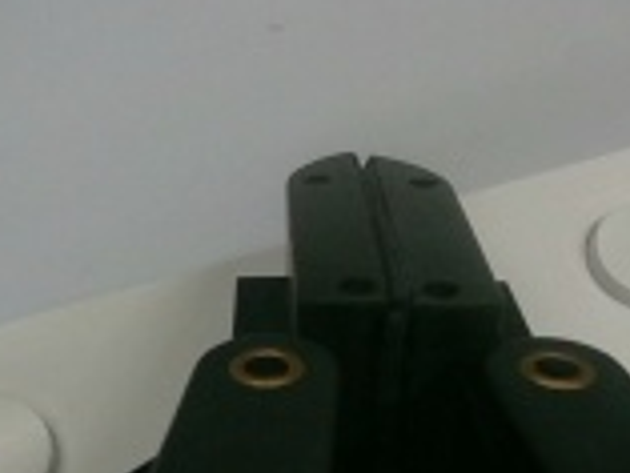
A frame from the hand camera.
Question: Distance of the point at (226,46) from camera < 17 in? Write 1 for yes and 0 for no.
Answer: 1

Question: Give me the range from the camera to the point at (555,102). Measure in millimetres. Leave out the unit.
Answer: 170

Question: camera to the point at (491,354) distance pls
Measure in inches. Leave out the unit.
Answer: 3.0

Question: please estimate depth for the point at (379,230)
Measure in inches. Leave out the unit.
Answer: 3.7

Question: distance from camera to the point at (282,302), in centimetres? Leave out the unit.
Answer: 9.2

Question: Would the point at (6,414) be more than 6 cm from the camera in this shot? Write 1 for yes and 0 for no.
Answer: 1

